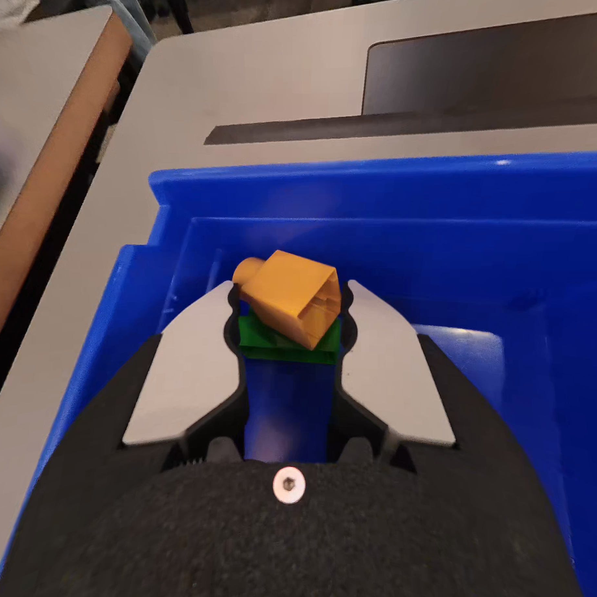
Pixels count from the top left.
Which is nearer to the camera, would you say: the point at (3, 364) or the point at (198, 266)? Reply in plain English.
That would be the point at (198, 266).
Estimate depth: the orange block at (285, 291). Reply in plain English.
About 12.2 centimetres.
Of the point at (31, 182) and the point at (595, 193), which has the smaller depth? Reply in plain English.
Pretty sure it's the point at (595, 193).
